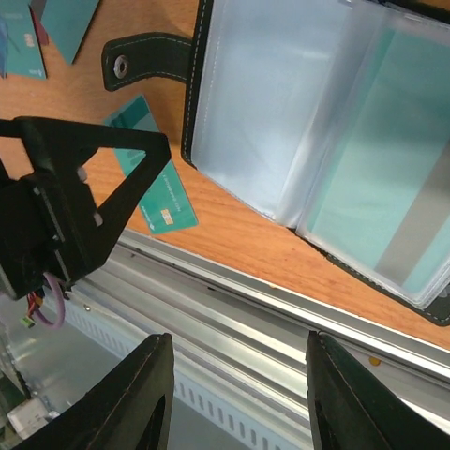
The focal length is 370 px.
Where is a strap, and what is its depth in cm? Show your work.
Position in the image: (132, 58)
Endpoints: (143, 34), (149, 77)
Span in the image = √((149 - 143)² + (77 - 34)²) = 43 px
Real span ≈ 1.9 cm
Distance from the camera = focal length × real span / span in the image = 370 × 1.9 / 43 = 16.3 cm
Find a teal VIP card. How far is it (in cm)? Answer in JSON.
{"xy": [166, 206], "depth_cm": 24.2}
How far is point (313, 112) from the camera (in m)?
0.14
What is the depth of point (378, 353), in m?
0.20
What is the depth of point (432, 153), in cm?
12.3
